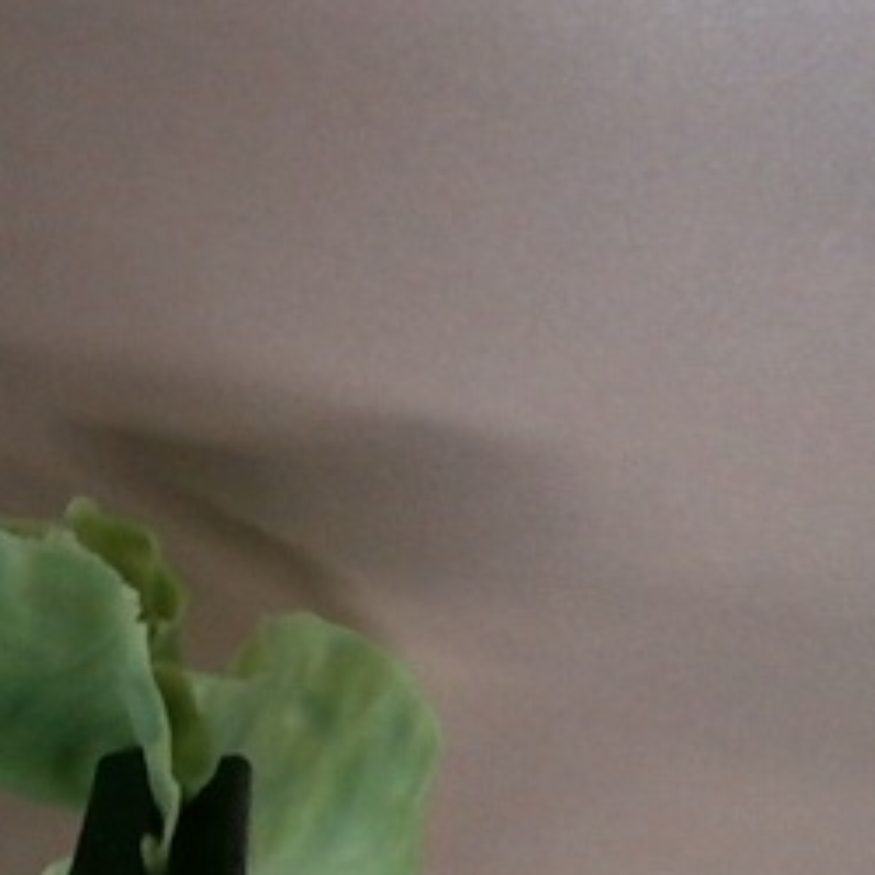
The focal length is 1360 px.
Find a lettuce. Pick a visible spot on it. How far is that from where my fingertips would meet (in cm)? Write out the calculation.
Where the fingertips would meet: at (175, 824), depth ≈ 16.4 cm
Lettuce: at (12, 649), depth ≈ 15.2 cm
Forward = object depth − fingertip depth = 15.2 − 16.4 = -1.2 cm
Right of the fingertips ≈ -1.7 cm
Down from the fingertips ≈ -2.4 cm
Distance = √(forward² + right² + down²) = √((-1.2)² + (-1.7)² + (-2.4)²) = 3.2 cm
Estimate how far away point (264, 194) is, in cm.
18.6
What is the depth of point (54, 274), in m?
0.193
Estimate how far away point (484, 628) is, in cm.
21.2
